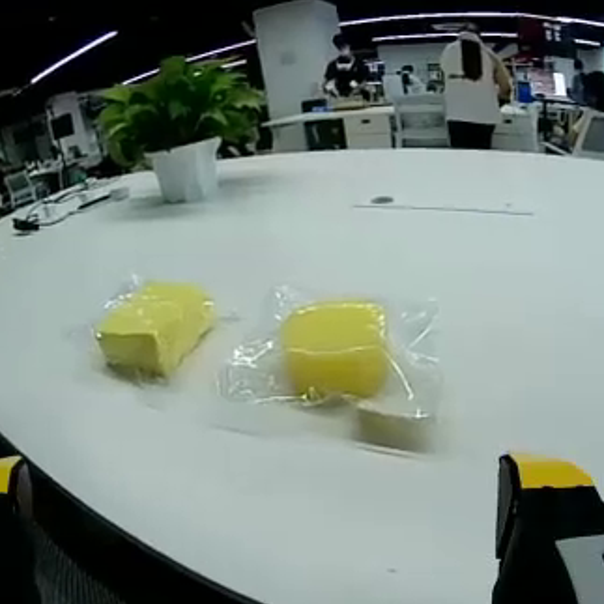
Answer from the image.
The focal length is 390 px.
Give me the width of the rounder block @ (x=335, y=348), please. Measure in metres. Around 0.067 metres, I'd say.
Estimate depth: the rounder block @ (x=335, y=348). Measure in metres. The depth is 0.243 metres.
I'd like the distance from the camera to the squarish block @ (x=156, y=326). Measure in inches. Approximately 12.1 inches.
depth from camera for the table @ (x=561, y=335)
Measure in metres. I'd estimate 0.255 metres.
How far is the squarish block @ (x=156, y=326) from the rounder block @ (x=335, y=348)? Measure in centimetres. Just about 14.7 centimetres.
